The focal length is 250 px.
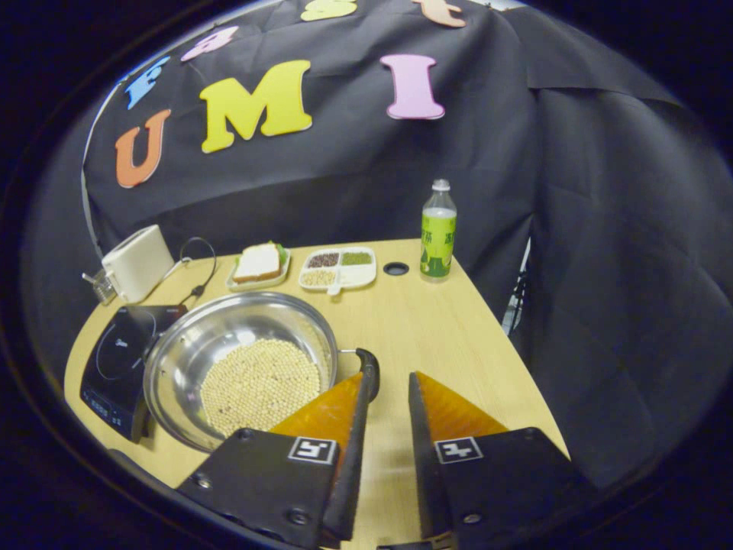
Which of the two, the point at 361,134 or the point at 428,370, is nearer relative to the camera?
the point at 428,370

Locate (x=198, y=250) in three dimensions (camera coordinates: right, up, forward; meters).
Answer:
(-0.591, 0.099, 0.714)

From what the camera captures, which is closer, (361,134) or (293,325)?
(293,325)

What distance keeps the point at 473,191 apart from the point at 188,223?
3.168ft

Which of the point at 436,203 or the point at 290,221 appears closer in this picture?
the point at 436,203

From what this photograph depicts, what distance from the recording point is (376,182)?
0.687m

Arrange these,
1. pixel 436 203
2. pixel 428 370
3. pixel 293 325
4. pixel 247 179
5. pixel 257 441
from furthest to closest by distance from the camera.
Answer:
pixel 247 179 > pixel 436 203 > pixel 293 325 > pixel 428 370 > pixel 257 441

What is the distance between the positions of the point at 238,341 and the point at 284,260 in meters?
0.283

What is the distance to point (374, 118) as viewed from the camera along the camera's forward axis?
57.2 centimetres

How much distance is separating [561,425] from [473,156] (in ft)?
3.372

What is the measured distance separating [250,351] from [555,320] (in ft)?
2.587

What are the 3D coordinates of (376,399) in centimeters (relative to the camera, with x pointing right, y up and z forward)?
(1.0, -16.8, 25.8)

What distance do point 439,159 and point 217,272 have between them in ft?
2.404

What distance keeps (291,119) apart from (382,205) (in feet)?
1.386

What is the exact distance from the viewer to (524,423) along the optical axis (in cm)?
18.4

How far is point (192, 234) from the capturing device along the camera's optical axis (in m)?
0.693

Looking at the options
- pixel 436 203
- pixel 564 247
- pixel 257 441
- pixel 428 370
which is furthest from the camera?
pixel 564 247

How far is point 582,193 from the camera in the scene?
17.25 inches

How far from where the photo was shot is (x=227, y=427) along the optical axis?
0.658 feet

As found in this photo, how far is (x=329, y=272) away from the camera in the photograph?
20.07 inches

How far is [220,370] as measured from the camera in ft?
0.922

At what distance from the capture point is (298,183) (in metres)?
0.668

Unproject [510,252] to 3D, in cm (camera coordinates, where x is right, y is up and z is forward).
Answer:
(51.6, 9.6, 77.5)
